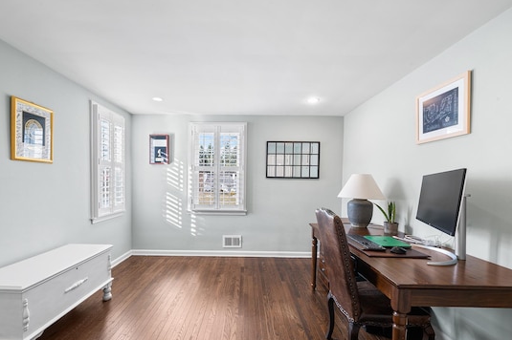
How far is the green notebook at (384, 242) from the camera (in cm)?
199.4
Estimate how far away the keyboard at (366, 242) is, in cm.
194.1
